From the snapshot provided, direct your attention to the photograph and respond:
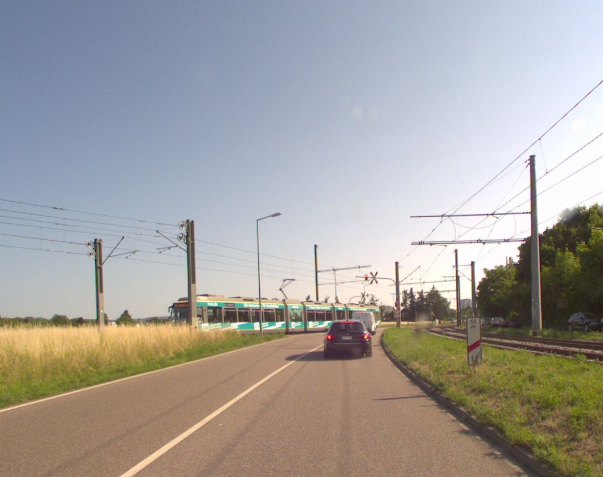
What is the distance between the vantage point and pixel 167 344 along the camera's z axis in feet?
66.0

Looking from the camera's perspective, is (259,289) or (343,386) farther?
(259,289)

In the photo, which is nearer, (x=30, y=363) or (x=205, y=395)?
(x=205, y=395)

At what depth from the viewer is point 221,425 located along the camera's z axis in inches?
256

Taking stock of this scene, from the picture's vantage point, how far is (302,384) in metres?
10.5

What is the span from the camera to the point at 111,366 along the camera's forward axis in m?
15.2

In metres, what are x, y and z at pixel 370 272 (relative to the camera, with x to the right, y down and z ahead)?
(7.06, 3.46, 47.80)

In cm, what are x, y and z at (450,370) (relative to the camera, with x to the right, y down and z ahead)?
(338, 293, 1016)

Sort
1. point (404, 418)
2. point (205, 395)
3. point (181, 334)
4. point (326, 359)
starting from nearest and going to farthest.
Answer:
1. point (404, 418)
2. point (205, 395)
3. point (326, 359)
4. point (181, 334)

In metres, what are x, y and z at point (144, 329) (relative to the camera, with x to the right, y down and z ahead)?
(-7.56, 4.36, 22.67)

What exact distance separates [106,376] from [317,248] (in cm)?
4759

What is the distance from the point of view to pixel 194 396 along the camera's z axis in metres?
9.00

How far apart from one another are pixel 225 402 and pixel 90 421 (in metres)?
2.28

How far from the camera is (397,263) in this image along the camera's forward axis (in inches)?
2020

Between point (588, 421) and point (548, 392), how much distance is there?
130 centimetres

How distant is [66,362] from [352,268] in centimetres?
4459

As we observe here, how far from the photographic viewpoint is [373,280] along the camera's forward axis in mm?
48139

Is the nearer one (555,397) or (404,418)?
(555,397)

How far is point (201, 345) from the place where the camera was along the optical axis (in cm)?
2295

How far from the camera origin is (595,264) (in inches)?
1352

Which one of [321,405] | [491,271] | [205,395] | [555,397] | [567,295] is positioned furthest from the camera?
[491,271]

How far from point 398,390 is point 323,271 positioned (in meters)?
48.8

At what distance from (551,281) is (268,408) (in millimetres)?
41865
